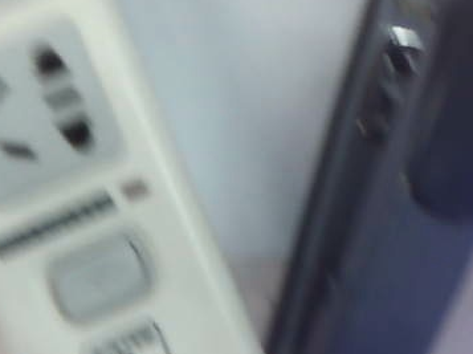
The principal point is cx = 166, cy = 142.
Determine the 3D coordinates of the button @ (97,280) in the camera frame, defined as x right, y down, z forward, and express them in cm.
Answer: -1.6, 3.1, 13.6
